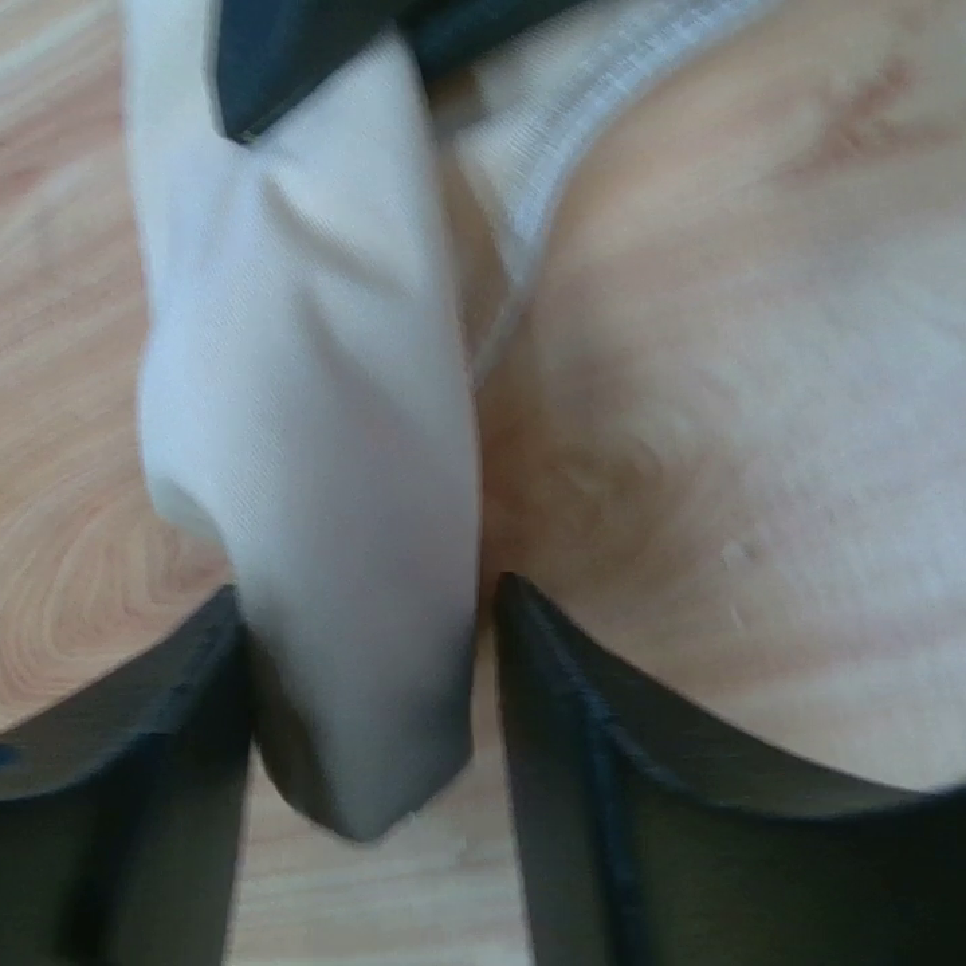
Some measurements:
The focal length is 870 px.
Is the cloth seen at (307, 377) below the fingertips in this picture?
no

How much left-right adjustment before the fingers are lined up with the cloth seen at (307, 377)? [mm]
left 11 mm

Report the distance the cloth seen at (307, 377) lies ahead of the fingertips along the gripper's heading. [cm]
0.9 cm

